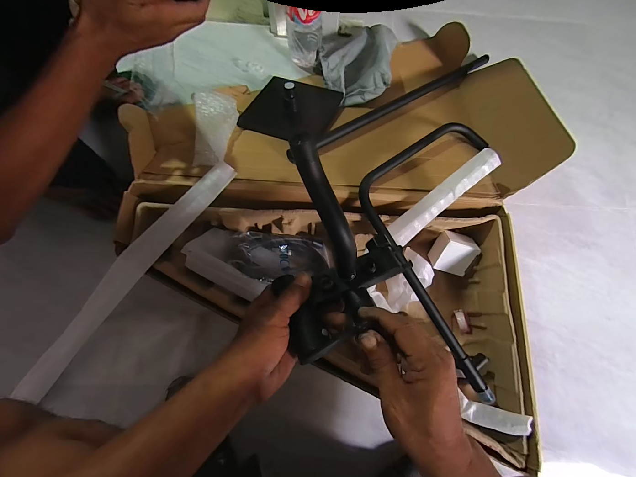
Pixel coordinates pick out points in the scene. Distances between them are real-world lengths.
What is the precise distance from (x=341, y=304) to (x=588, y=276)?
0.689 meters

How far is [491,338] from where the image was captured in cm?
53.7

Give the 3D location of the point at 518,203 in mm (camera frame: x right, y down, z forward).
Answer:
(500, -87, 690)

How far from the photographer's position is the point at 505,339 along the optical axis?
0.508 metres

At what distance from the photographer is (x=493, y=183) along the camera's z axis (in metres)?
0.566

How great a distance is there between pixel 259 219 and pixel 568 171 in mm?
807

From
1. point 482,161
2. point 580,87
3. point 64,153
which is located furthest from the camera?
point 580,87

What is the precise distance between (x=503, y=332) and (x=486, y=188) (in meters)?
0.280

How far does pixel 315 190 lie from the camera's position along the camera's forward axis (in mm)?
263

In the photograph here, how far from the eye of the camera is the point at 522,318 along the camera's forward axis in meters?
0.492

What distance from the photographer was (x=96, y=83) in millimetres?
328

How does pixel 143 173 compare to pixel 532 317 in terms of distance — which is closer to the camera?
pixel 143 173

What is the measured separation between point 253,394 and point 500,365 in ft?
1.554

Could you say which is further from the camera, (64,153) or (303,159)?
(64,153)

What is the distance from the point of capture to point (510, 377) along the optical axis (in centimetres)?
49.3

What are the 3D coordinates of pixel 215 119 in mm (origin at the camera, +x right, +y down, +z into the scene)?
(-238, -279, 645)

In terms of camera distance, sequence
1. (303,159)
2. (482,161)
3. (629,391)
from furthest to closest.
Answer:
(629,391)
(482,161)
(303,159)

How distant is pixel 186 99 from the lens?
0.730 m

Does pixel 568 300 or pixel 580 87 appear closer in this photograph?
pixel 568 300

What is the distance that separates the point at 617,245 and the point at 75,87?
108.6 centimetres

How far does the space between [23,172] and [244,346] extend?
1.011ft

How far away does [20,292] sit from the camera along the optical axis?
62.8 cm

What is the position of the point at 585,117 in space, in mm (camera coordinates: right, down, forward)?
(702, -319, 728)
